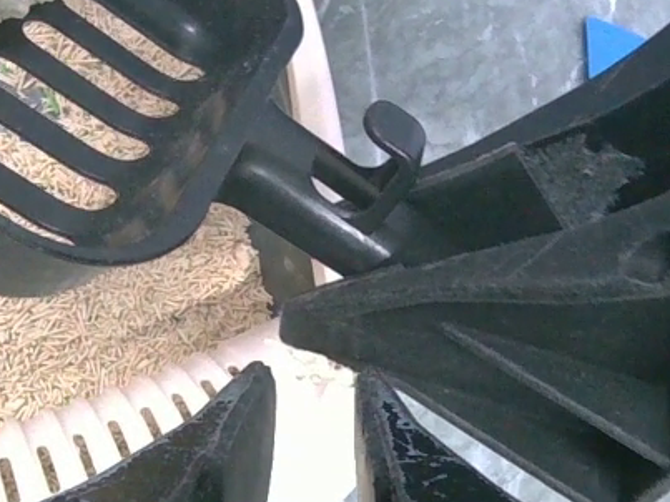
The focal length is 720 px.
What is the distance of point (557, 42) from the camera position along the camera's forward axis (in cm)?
50.4

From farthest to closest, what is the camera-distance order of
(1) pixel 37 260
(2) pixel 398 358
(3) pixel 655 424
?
(2) pixel 398 358
(3) pixel 655 424
(1) pixel 37 260

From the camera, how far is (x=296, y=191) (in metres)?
0.134

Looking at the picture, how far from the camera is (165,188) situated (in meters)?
0.124

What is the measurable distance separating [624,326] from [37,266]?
9.2 centimetres

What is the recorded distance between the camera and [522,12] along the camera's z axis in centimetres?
49.4

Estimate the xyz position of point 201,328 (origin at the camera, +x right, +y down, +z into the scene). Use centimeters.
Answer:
(-5.9, 3.5, 32.1)

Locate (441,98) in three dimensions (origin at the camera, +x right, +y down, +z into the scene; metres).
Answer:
(0.064, -0.091, 0.440)

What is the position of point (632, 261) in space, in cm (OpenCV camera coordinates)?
(4.3, 0.2, 10.2)

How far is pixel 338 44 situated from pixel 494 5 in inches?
5.23

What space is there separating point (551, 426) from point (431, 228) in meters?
0.047

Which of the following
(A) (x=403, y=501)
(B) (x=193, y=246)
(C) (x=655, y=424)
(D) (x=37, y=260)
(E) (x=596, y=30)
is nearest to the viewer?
(A) (x=403, y=501)

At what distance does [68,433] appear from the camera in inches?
9.33

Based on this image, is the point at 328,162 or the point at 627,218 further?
the point at 328,162

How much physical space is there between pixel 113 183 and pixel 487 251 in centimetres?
7.0

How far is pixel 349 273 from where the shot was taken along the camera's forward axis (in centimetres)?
14.2

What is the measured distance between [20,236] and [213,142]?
0.129 feet

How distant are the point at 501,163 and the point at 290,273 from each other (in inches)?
7.14

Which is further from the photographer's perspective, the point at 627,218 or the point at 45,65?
the point at 45,65

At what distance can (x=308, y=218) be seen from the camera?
0.135m

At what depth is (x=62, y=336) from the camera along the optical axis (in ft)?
0.961

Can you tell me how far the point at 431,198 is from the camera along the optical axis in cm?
15.0

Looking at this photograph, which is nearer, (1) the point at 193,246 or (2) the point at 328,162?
(2) the point at 328,162
